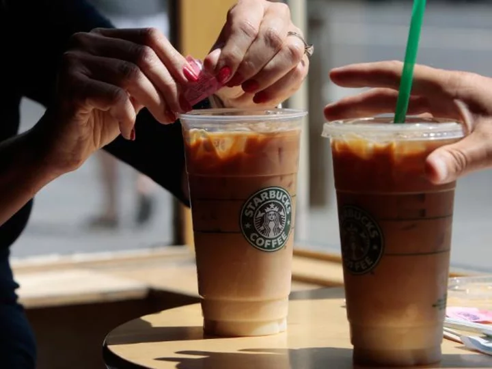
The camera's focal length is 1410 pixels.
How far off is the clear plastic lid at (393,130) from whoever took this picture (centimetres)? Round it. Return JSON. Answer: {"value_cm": 101}
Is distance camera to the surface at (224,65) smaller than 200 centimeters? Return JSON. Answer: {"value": true}
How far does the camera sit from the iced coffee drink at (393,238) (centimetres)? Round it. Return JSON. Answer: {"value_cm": 102}
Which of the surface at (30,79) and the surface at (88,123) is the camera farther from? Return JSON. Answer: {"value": "surface at (30,79)"}
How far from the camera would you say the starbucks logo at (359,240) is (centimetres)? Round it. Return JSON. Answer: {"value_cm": 103}
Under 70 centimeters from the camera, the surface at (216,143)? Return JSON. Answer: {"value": false}
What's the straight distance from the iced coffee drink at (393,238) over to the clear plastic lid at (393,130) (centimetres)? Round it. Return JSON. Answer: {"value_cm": 8}
